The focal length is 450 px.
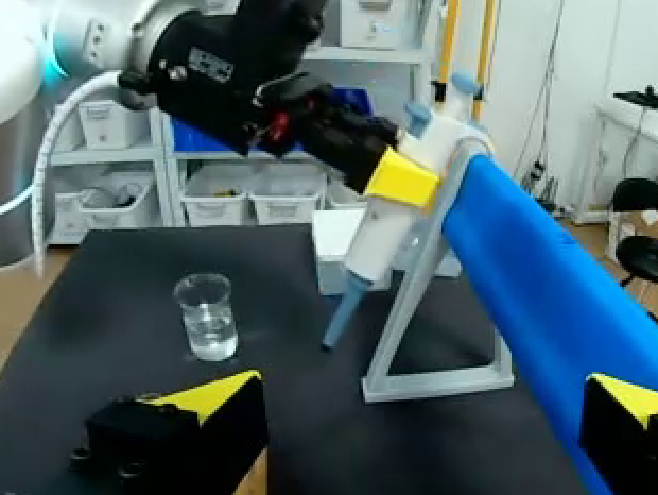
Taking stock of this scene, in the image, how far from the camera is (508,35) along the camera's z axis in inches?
83.42

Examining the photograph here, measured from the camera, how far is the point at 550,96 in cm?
230.0

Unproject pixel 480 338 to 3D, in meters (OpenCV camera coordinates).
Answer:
(0.185, 0.115, 0.526)

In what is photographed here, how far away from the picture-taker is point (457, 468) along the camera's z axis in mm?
370

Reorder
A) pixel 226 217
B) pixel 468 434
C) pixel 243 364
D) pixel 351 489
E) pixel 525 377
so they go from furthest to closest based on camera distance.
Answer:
1. pixel 226 217
2. pixel 243 364
3. pixel 468 434
4. pixel 351 489
5. pixel 525 377

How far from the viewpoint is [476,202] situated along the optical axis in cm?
30.1

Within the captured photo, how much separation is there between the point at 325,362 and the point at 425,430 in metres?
0.142

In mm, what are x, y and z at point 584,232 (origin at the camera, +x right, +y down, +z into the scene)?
(1501, -77, 2342)

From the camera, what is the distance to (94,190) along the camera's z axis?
1981 millimetres

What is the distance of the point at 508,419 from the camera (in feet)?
1.353

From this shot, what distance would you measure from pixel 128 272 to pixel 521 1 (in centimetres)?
235.5

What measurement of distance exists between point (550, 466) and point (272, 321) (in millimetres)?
368

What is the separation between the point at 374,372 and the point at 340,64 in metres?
2.053

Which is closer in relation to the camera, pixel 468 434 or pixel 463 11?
pixel 468 434

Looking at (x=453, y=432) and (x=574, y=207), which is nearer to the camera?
(x=453, y=432)

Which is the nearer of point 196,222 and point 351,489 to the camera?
point 351,489

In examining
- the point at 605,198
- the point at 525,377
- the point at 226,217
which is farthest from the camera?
the point at 605,198

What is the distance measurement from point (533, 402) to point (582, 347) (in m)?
0.307

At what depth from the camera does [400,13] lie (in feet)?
5.052

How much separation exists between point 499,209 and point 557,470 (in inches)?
10.77

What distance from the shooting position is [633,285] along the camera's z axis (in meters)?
1.824

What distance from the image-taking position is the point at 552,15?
2054 mm

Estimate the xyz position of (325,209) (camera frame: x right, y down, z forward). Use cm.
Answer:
(-1.6, -17.5, 206.3)
